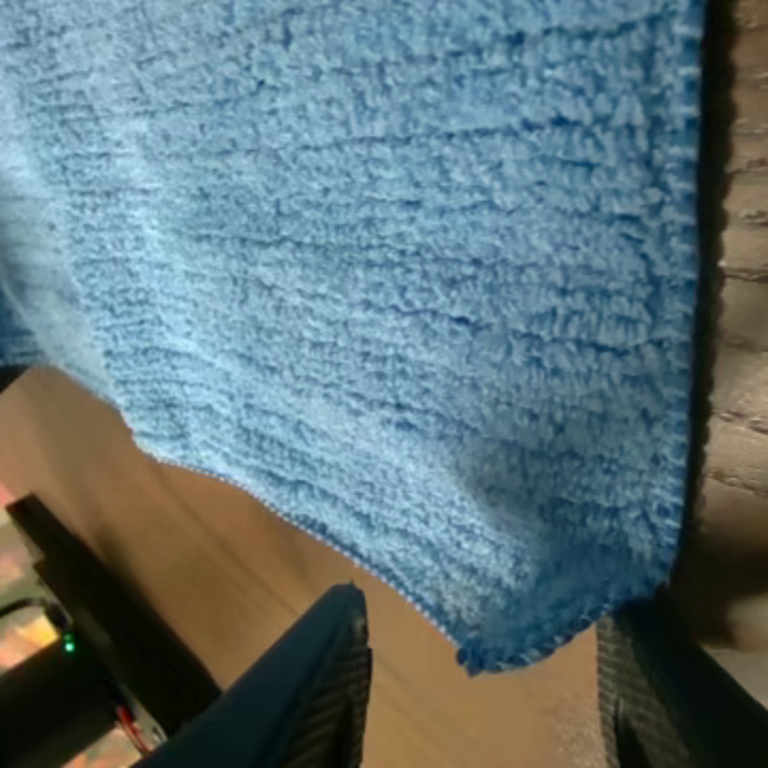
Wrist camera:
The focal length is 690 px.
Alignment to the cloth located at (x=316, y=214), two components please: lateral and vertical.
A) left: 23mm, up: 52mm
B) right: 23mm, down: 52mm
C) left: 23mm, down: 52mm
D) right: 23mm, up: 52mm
A)
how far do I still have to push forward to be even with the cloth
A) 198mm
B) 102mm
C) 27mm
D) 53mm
C)
